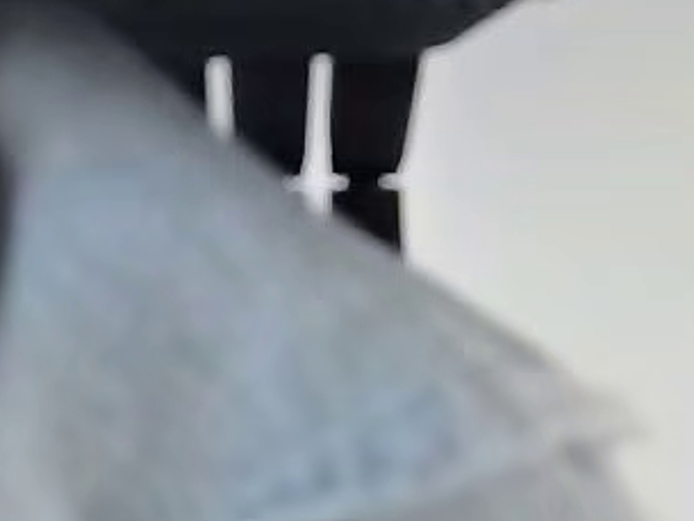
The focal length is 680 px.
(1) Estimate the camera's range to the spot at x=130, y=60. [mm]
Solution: 67 mm.
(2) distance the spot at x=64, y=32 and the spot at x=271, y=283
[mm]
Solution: 32 mm.
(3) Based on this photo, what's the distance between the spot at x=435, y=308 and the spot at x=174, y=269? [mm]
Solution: 25 mm.
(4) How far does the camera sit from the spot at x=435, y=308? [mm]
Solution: 67 mm.
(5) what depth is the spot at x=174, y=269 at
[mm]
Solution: 61 mm.
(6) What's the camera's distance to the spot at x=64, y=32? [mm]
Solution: 63 mm.
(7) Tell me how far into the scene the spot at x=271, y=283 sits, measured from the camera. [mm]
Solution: 62 mm.
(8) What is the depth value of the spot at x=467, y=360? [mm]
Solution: 64 mm.
